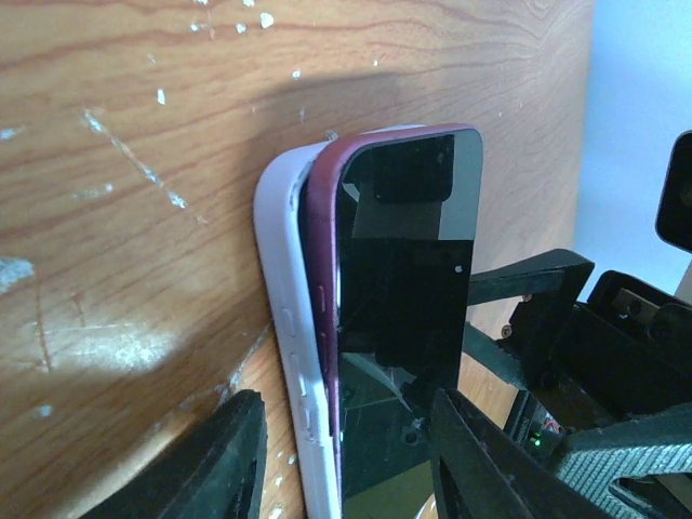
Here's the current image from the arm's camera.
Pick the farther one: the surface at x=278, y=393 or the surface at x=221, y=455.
surface at x=278, y=393

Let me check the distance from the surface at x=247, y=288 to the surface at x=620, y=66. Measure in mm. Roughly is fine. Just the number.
540

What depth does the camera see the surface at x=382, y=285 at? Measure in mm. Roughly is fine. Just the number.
99

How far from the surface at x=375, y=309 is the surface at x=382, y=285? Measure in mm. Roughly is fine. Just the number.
6

